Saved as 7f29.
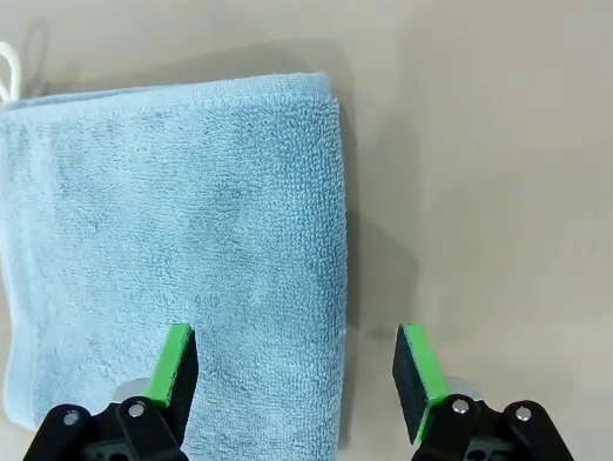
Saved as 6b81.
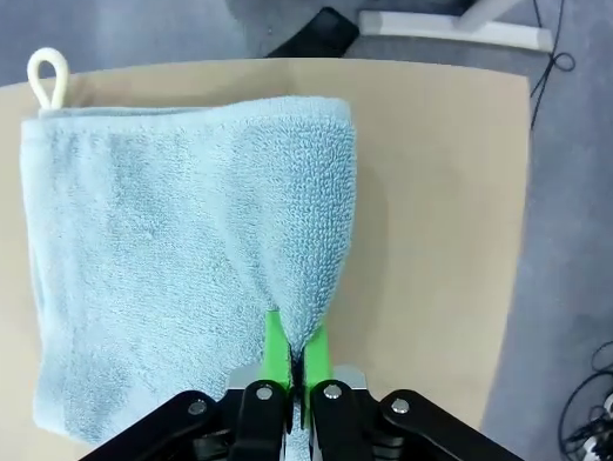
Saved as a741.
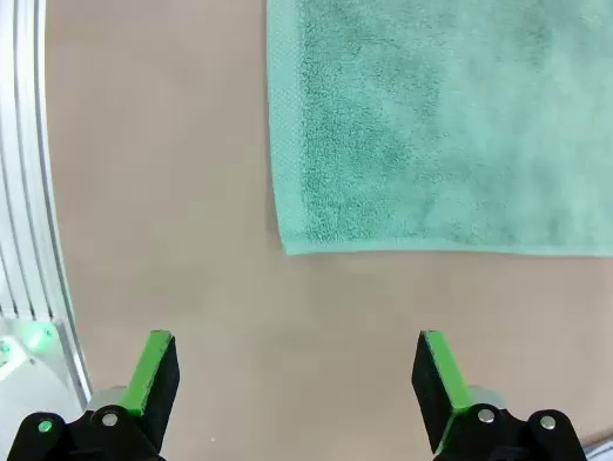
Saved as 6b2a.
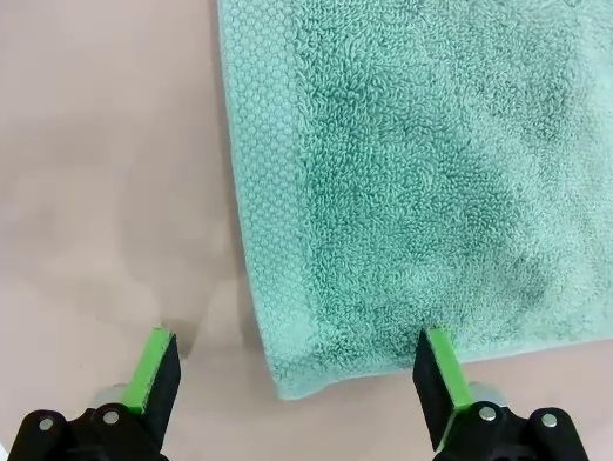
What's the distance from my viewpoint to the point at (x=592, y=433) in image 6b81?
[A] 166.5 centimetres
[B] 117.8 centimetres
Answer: B
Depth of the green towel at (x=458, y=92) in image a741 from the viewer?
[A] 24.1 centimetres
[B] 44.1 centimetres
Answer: A
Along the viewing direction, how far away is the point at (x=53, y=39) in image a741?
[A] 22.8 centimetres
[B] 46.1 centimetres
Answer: A
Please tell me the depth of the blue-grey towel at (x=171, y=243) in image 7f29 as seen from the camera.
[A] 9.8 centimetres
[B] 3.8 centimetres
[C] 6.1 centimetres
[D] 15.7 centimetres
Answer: D
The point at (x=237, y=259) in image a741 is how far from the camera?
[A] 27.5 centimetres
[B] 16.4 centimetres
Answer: A
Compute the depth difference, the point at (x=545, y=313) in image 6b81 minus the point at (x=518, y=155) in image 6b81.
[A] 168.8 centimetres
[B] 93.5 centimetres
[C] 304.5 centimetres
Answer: B
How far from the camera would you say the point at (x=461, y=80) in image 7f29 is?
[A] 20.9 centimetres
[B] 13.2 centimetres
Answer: B
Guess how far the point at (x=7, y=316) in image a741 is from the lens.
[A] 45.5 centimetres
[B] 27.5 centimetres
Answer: A
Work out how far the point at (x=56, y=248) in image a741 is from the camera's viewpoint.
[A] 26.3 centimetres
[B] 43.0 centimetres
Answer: B
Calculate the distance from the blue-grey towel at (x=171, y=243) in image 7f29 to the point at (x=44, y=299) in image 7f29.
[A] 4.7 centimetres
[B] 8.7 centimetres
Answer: B
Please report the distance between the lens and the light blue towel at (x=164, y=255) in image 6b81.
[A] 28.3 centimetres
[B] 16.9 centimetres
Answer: B
